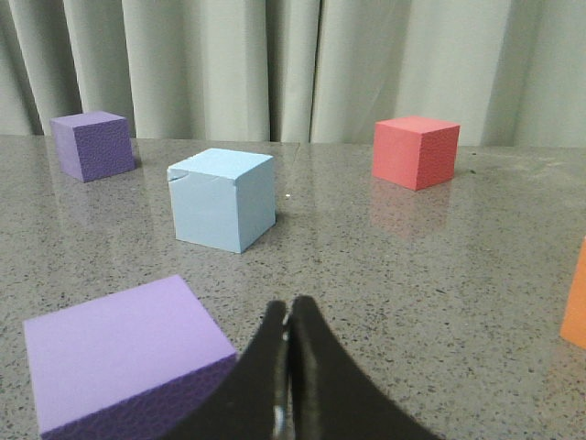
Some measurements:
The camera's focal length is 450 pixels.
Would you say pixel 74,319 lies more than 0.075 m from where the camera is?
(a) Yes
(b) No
(a)
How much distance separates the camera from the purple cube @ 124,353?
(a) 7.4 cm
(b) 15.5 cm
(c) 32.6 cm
(b)
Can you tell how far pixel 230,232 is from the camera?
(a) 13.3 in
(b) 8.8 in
(a)
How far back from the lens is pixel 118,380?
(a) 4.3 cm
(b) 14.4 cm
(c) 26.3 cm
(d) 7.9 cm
(b)
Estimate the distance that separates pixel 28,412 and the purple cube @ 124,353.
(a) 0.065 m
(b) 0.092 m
(b)
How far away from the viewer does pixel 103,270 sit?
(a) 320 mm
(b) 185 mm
(a)
